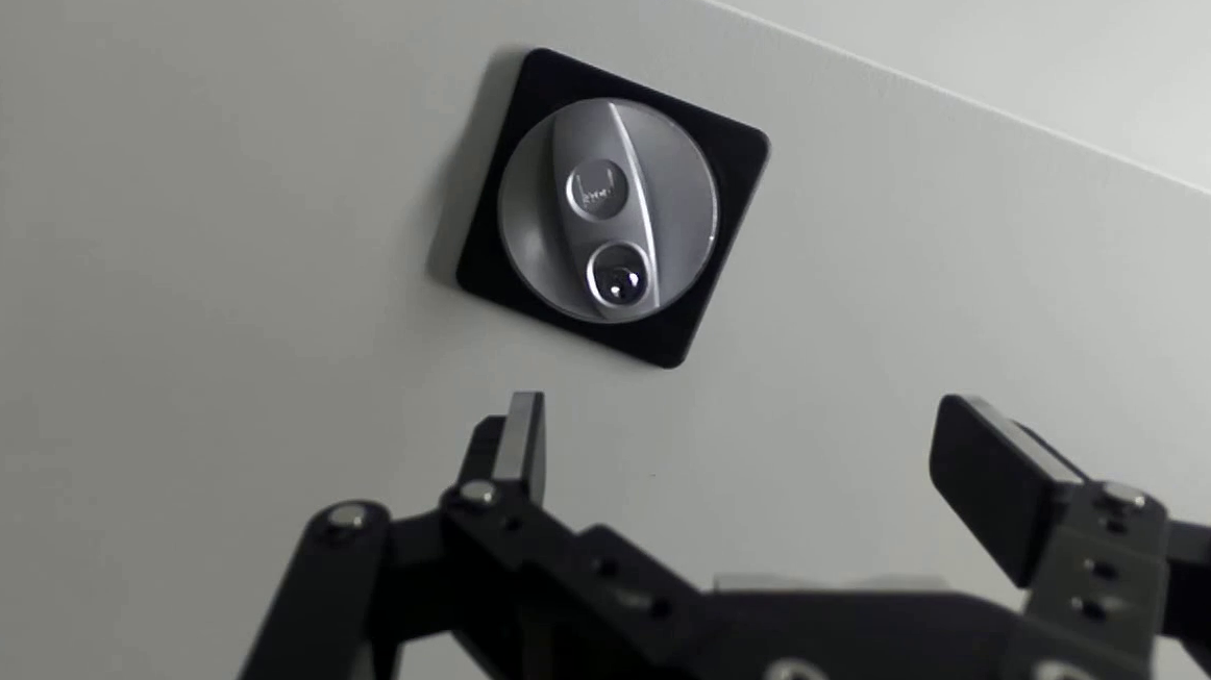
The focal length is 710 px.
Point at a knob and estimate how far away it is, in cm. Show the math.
Location: (607, 210)
Endpoints: (529, 131), (687, 289)
Size in the image = sqrt((687 - 529)^2 + (289 - 131)^2) = 223 px
Actual size ≈ 8.3 cm
Depth = focal length * actual size / size in the image = 710 * 8.3 / 223 = 26.4 cm
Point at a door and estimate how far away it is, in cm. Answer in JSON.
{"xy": [231, 248], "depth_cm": 28.3}
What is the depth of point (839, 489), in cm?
28.4
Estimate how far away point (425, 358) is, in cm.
28.7
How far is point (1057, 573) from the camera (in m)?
0.088
